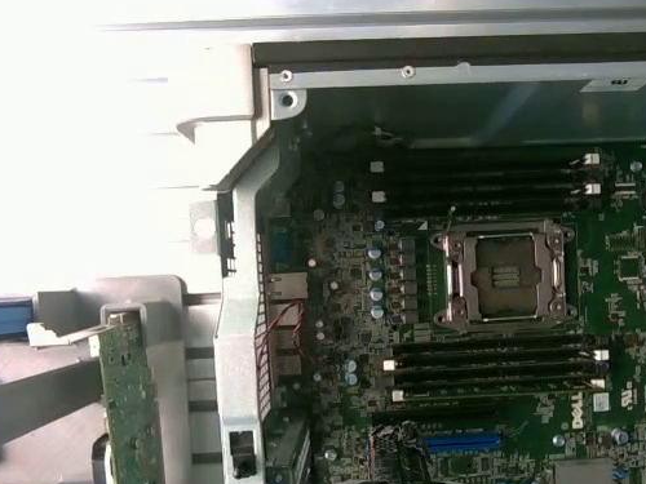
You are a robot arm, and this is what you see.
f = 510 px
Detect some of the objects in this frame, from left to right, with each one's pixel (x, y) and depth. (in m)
- blue plastic part: [281, 244]; 0.351 m
- blue plastic part: [482, 442]; 0.361 m
- silver CPU socket: [500, 276]; 0.359 m

